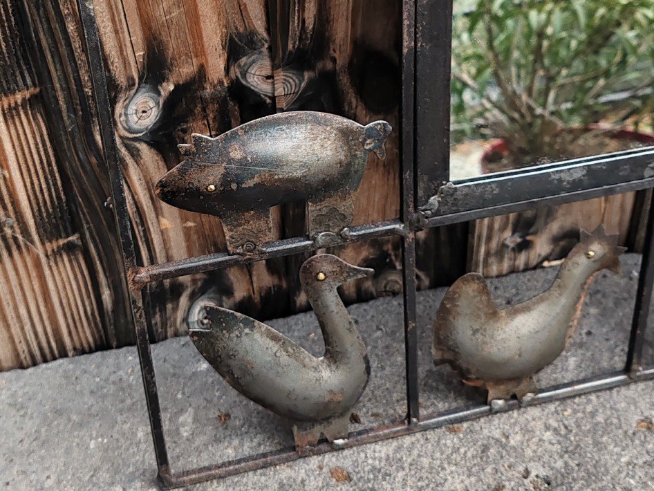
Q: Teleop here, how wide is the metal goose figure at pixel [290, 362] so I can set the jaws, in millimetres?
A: Something like 88 mm.
